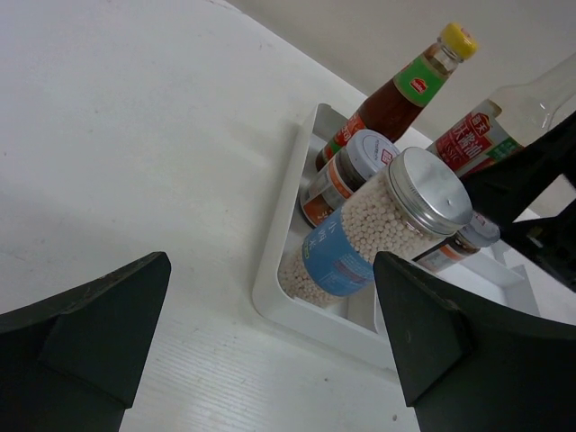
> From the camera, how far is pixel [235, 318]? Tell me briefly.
Pixel [235, 318] has a depth from the camera of 26.2cm.
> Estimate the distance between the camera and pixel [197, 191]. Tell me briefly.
The distance from the camera to pixel [197, 191] is 30.8cm.
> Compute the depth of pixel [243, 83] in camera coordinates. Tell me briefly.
In this image, the depth of pixel [243, 83] is roughly 43.2cm.
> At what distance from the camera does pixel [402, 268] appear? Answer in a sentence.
Relative to the camera, pixel [402, 268] sits at a depth of 11.9cm.
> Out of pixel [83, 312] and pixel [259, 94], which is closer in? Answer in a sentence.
Checking pixel [83, 312] against pixel [259, 94], the one with less depth is pixel [83, 312].
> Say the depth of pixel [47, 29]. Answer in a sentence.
As far as I can tell, pixel [47, 29] is 32.1cm from the camera.
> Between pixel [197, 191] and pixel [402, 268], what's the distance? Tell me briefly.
A string stretched from pixel [197, 191] to pixel [402, 268] would measure 22.5cm.
